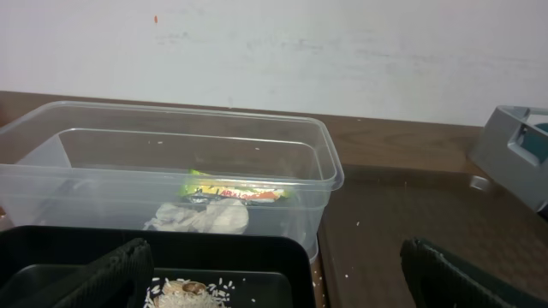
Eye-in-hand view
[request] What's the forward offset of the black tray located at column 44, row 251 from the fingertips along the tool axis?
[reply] 11.5 cm
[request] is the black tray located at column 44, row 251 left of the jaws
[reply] yes
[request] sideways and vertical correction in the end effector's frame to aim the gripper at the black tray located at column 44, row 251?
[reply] 21.1 cm left, 11.8 cm down
